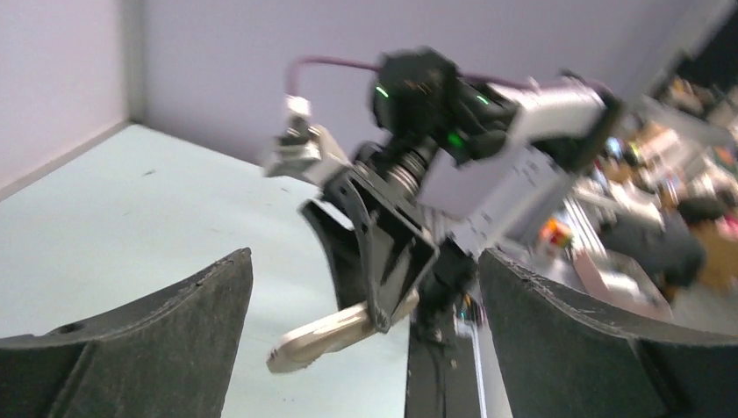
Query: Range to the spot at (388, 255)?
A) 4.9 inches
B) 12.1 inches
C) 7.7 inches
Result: B
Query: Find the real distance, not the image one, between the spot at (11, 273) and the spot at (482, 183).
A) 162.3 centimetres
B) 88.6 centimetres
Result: B
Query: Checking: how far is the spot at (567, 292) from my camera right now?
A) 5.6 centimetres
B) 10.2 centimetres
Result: B
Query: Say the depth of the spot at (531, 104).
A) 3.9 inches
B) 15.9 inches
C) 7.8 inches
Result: B
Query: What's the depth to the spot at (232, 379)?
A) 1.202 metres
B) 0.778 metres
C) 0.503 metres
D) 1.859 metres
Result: C
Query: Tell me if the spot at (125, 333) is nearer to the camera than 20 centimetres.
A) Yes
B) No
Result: A
